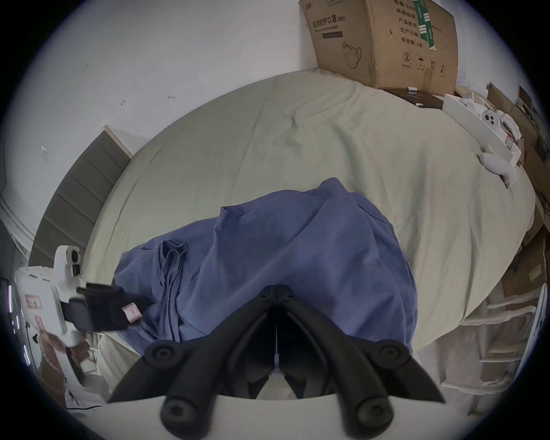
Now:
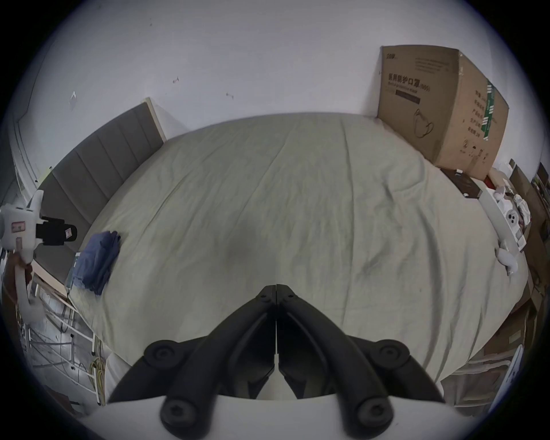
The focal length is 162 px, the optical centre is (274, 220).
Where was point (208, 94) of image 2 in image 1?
[153, 104]
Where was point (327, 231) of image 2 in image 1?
[217, 177]
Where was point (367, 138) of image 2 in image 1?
[294, 86]
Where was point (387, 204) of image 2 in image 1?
[290, 132]
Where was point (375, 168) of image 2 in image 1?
[289, 106]
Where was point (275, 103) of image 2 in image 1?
[213, 89]
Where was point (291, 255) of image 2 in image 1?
[186, 207]
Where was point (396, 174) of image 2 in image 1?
[314, 104]
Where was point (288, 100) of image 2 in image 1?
[223, 81]
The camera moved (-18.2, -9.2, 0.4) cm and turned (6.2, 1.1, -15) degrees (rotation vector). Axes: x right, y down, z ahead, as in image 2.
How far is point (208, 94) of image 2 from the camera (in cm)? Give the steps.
Match in image 1: (153, 104)
Lens distortion: too large to triangulate
Estimated depth ≈ 74.7 cm
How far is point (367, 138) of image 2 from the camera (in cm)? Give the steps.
Match in image 1: (294, 86)
Lens distortion: too large to triangulate
Estimated depth ≈ 52.4 cm
